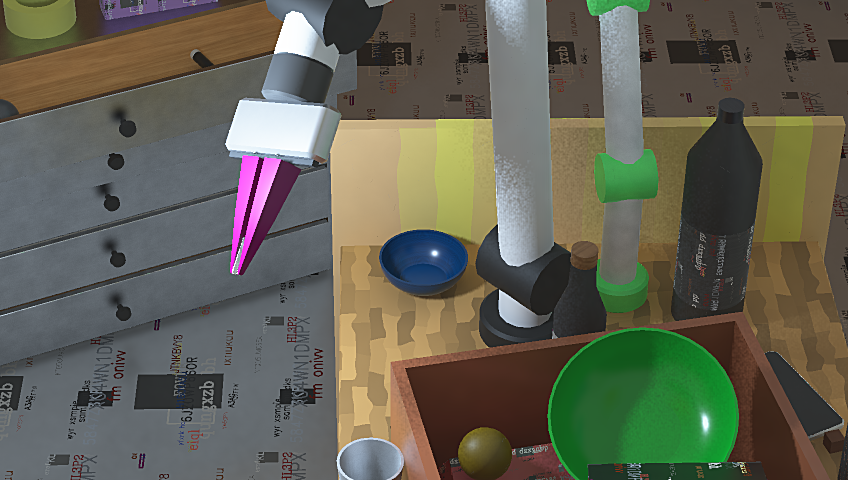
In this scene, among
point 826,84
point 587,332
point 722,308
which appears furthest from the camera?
point 826,84

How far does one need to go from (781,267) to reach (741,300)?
137 millimetres

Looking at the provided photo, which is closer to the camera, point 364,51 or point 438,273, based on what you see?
point 438,273

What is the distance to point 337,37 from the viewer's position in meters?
2.154

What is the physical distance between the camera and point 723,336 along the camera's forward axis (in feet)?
7.700

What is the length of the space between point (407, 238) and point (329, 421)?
39.25 inches

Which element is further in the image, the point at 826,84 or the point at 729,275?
the point at 826,84

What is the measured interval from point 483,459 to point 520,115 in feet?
1.272

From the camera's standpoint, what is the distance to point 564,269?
248.6 centimetres

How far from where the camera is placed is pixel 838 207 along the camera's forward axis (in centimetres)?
408.2

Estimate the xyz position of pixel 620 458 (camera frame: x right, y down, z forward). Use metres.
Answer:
(0.208, 0.231, 2.234)

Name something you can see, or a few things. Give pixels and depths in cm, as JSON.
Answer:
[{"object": "bottle", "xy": [717, 218], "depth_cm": 246.3}]

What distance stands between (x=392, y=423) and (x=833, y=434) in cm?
51.2

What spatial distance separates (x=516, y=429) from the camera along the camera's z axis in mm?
2366

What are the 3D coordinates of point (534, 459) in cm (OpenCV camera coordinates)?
(11.8, 23.4, 225.2)

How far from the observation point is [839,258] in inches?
155.91

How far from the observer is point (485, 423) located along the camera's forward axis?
2349mm

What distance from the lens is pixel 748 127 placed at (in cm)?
260.4
